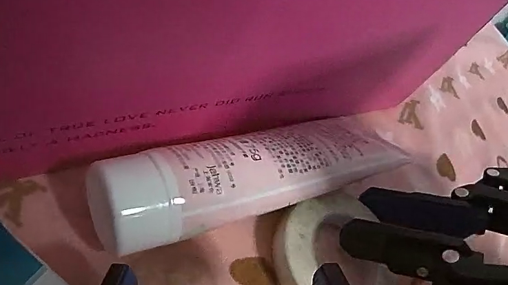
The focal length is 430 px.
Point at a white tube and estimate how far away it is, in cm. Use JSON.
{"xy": [156, 197], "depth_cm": 12.6}
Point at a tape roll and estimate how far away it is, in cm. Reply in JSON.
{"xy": [306, 241], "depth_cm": 16.7}
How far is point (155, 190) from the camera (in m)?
0.128
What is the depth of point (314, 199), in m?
0.177
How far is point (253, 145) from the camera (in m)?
0.156
